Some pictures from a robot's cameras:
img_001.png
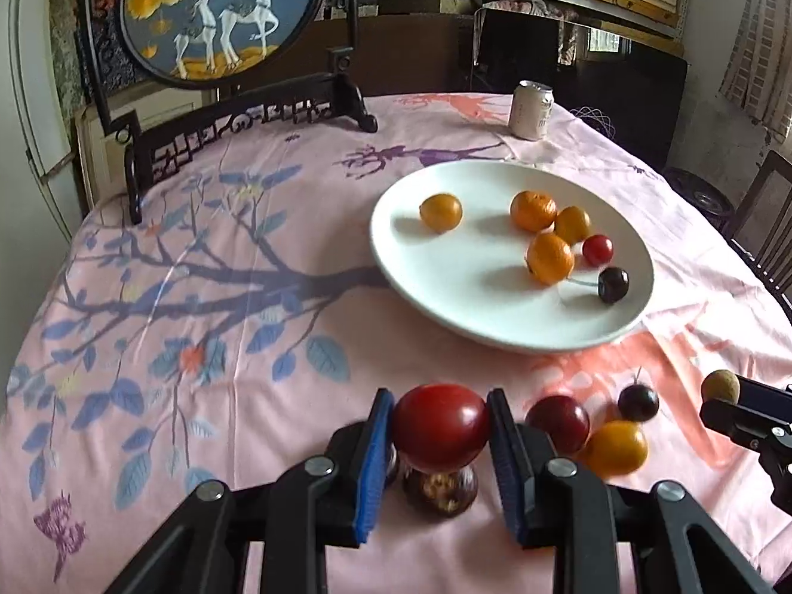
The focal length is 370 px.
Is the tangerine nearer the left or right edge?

right

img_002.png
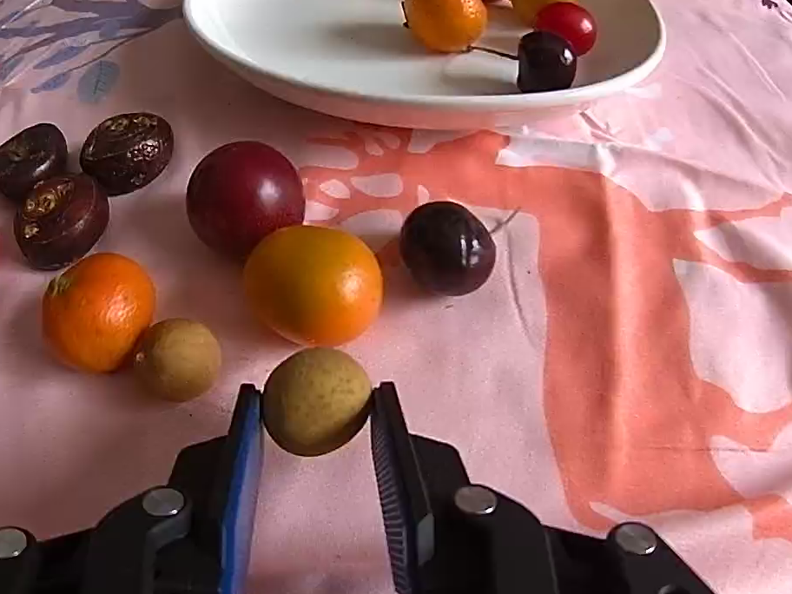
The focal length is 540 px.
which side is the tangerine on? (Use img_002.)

left

